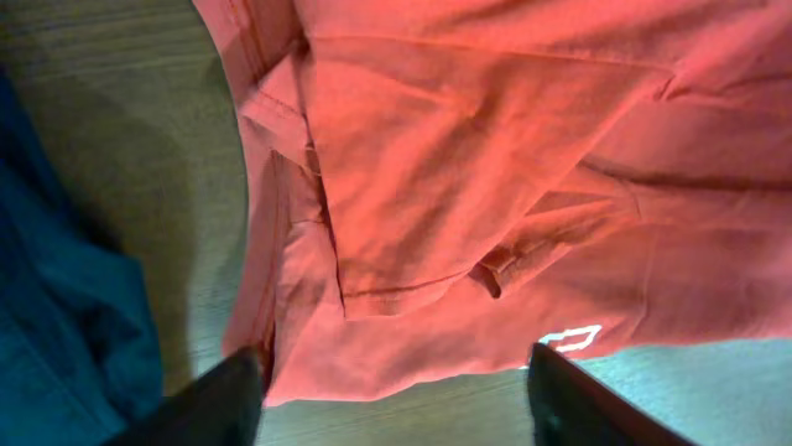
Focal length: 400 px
Determine the axial distance between the fingertips and the navy garment @ (81, 366). Round it.
7 cm

Distance of the red cloth @ (517, 155) from the gripper fingertips? Round it.
16 cm

Work out how far left or right the navy garment @ (81, 366) is from the claw. Round it.
15 cm to the left

